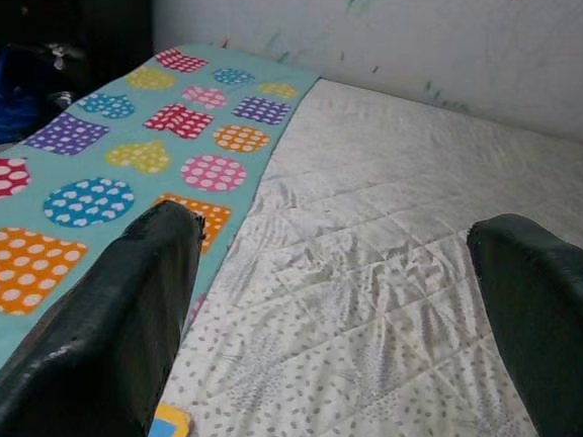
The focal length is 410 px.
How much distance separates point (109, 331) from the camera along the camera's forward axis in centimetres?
5.9

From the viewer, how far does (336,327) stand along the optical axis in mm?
580

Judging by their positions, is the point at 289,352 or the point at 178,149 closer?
the point at 289,352

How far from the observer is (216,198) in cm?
77.2

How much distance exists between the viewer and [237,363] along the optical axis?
20.25 inches

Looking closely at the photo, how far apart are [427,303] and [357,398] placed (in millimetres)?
210

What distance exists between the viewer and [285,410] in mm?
476

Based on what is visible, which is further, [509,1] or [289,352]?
[509,1]

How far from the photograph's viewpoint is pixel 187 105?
1.039m

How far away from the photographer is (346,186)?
879mm

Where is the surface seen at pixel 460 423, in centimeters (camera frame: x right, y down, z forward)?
(20.0, 24.3, 49.4)

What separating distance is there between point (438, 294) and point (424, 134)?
646 mm

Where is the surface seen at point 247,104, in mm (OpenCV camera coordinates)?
(-118, -306, 1108)

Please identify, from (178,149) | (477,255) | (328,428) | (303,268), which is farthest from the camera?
(178,149)

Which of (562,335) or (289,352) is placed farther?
(289,352)

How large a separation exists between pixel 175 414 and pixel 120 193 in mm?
425

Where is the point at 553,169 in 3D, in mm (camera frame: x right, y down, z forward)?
(733, -138, 1139)

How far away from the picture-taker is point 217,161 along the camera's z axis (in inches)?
34.21

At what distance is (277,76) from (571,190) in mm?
892

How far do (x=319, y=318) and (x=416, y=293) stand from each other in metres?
0.174

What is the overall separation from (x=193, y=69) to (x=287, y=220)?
0.697m

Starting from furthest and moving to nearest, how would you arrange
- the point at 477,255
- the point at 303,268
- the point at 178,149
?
the point at 178,149 → the point at 303,268 → the point at 477,255

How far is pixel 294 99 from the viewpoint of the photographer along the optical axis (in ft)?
3.915
